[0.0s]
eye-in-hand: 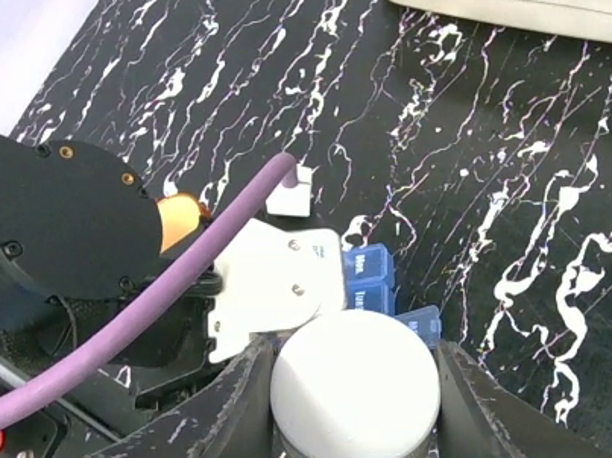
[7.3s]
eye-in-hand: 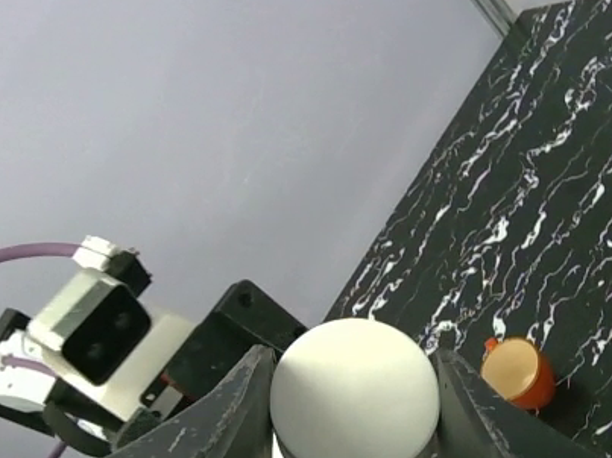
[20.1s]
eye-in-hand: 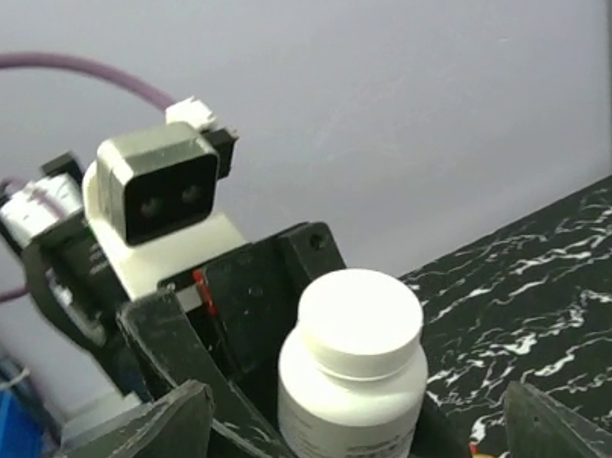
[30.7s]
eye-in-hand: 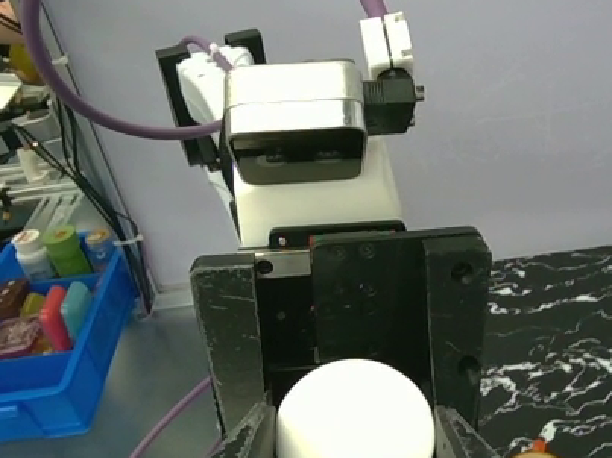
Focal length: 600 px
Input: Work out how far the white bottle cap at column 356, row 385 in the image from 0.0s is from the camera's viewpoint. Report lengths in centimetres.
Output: 12.8 cm
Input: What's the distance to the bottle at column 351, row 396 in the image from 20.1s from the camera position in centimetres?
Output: 17.8 cm
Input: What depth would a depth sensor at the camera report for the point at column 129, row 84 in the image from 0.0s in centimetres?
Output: 70.4 cm
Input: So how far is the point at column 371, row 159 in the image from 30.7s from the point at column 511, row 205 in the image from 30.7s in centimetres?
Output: 67.3 cm
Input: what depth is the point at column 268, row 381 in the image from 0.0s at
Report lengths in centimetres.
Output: 12.9 cm
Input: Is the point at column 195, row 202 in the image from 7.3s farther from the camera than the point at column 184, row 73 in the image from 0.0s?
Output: Yep
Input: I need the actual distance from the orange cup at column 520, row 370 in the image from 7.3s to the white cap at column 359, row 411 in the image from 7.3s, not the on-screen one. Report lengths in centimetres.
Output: 45.8 cm
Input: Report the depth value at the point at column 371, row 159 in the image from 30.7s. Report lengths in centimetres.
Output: 20.9 cm
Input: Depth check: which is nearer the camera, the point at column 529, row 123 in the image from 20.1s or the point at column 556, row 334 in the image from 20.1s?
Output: The point at column 556, row 334 in the image from 20.1s
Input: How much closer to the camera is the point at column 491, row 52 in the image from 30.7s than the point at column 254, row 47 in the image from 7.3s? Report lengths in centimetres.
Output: 15.1 cm
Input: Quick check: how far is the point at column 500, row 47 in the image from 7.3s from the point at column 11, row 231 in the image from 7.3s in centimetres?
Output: 77.9 cm
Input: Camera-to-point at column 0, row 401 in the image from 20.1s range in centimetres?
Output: 75.0 cm
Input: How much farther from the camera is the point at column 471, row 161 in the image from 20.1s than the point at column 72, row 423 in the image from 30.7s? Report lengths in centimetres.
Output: 28.1 cm
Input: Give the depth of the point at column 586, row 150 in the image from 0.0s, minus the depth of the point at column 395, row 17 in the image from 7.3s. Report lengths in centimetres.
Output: -53.7 cm
